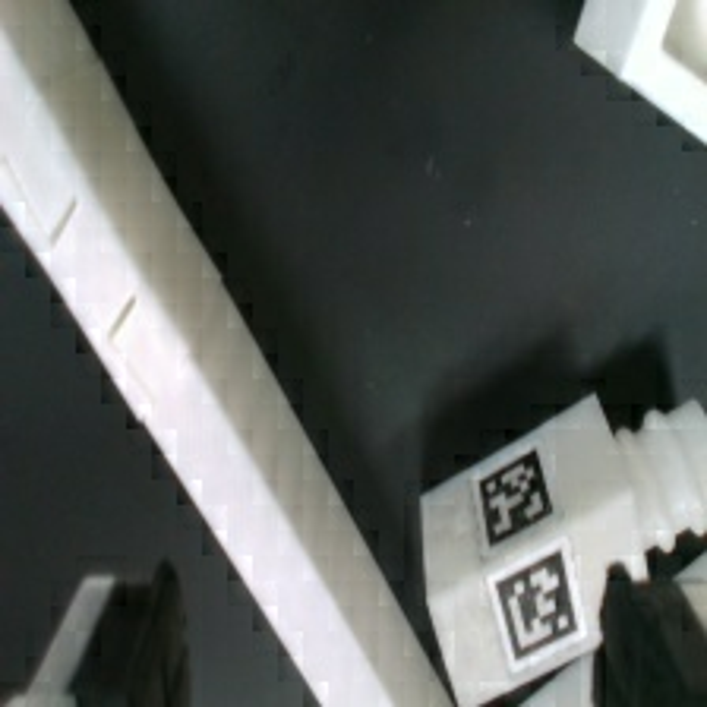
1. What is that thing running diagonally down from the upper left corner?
It's a long white bar with a few shallow lines on its side.
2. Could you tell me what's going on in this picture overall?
Several white objects rest on a dark surface, including a long bar running diagonally and a blocky piece with a ridged end and two black-and-white square markers. Part of another white piece shows at the top right corner. Dark, blurry gripper fingers appear along the bottom edge.
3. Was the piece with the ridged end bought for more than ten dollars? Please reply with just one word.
Unknown
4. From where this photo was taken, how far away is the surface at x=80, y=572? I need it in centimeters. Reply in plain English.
19.9 cm.
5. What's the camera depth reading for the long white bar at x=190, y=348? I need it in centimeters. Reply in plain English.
About 14.2 cm.
